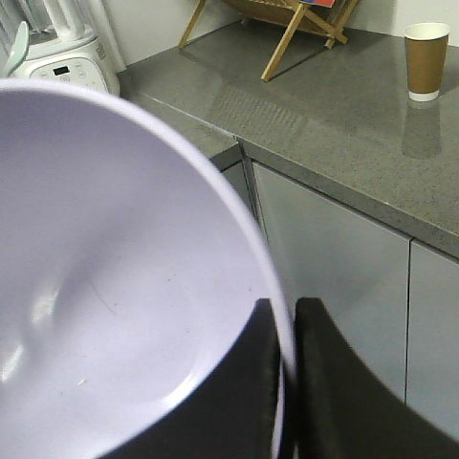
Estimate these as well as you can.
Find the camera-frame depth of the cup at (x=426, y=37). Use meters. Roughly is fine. About 0.95 m
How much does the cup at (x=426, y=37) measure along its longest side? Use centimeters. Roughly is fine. About 15 cm
